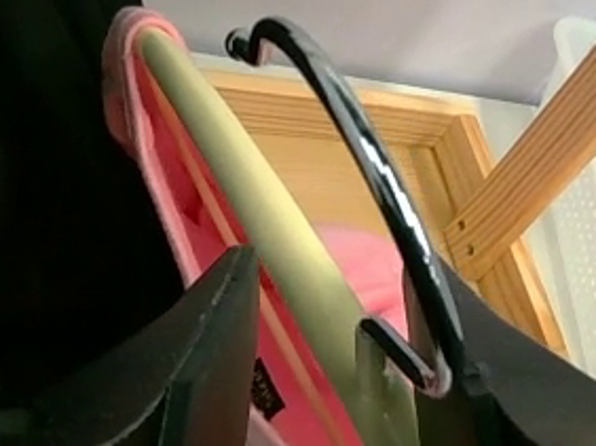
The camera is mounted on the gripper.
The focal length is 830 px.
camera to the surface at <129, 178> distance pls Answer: around 39.2 cm
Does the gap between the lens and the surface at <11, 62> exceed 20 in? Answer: no
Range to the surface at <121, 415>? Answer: around 7.9 cm
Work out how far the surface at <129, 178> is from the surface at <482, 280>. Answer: around 31.3 cm
